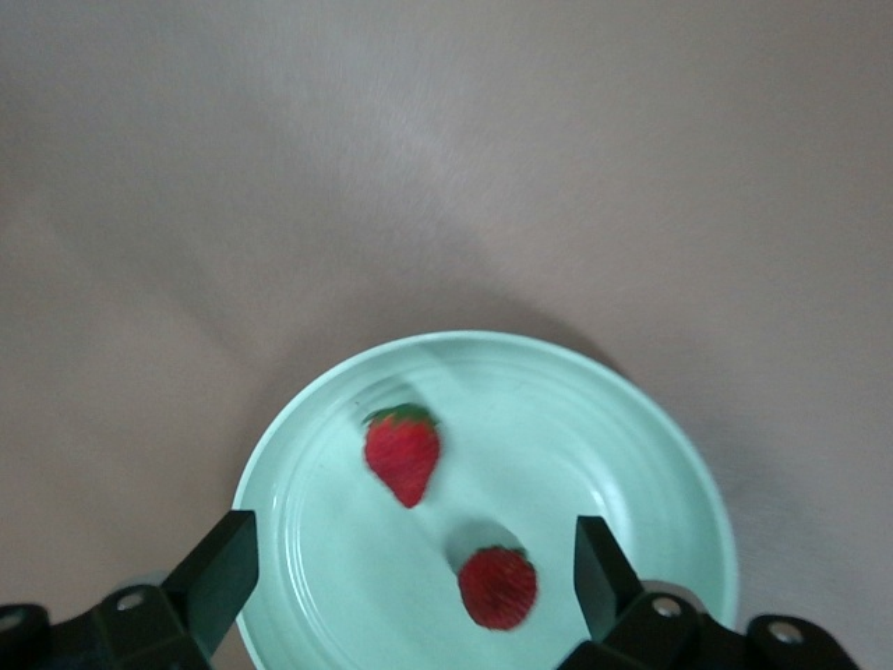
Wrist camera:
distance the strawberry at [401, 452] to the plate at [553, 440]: 0.062 m.
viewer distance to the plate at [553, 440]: 0.220 m.
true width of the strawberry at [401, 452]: 0.030 m.
